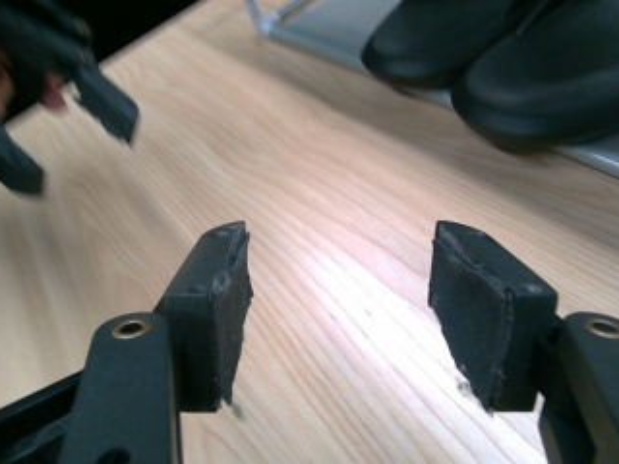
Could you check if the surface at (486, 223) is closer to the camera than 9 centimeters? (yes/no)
No.

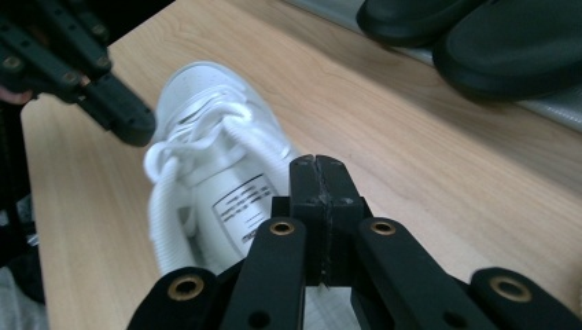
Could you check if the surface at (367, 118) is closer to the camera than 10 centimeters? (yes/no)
No.

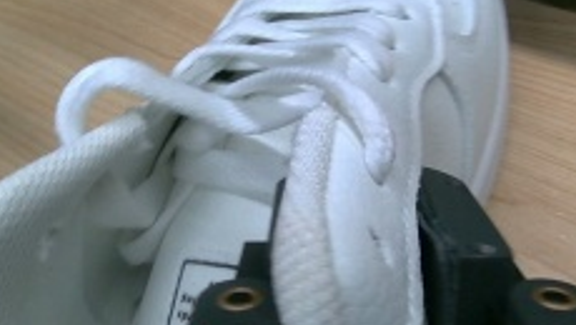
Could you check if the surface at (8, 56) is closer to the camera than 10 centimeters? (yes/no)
No.

